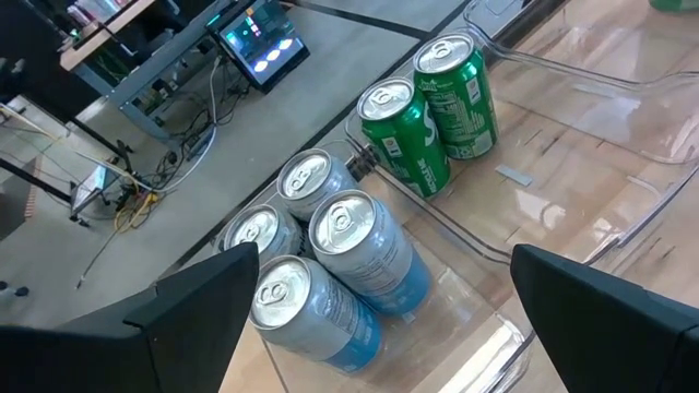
Operator: Want to know: the green can at (448,60) or the silver-topped can at (311,318), nearer the gripper tips?
Robot: It's the silver-topped can that's closer.
